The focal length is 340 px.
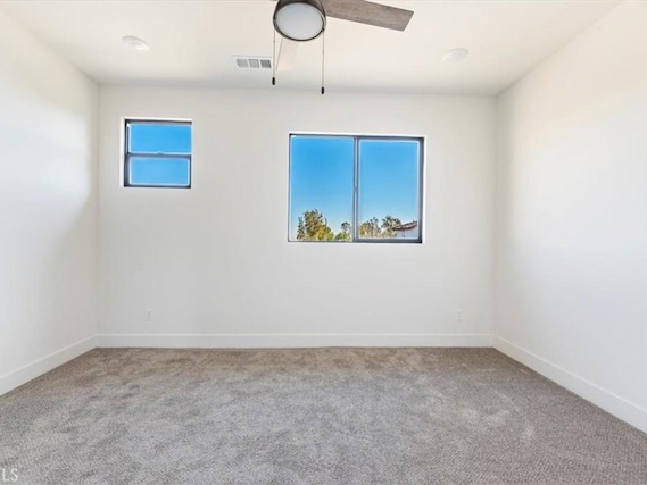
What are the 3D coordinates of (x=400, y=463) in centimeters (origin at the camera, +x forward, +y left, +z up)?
(179, -40, -116)

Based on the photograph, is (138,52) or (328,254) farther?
(328,254)

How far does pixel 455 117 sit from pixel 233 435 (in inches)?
145

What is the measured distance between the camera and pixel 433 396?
8.45ft

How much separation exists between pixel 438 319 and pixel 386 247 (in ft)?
3.25

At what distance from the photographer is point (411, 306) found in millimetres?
3793

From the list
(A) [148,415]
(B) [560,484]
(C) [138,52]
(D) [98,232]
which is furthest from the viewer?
(D) [98,232]

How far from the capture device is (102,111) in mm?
3560

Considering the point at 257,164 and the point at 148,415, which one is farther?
the point at 257,164

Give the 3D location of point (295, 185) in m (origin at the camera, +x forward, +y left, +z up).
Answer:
(3.84, 0.32, 0.64)

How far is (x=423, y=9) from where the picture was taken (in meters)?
2.38

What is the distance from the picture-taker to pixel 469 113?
382 cm

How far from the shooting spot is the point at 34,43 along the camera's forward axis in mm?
2712

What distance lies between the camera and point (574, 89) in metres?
2.76

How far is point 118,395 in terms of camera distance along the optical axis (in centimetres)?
248

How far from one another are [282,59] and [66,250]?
2.64 m

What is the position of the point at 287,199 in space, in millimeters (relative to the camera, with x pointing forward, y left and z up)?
(3699, 400, 469)

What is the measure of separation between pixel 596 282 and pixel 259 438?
2573 millimetres

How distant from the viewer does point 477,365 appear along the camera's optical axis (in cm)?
326

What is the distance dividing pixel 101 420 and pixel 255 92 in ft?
10.6

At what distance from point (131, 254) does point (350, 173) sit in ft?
8.39

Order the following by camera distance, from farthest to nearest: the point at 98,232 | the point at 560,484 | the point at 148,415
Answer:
the point at 98,232, the point at 148,415, the point at 560,484

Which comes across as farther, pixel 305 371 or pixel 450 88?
pixel 450 88
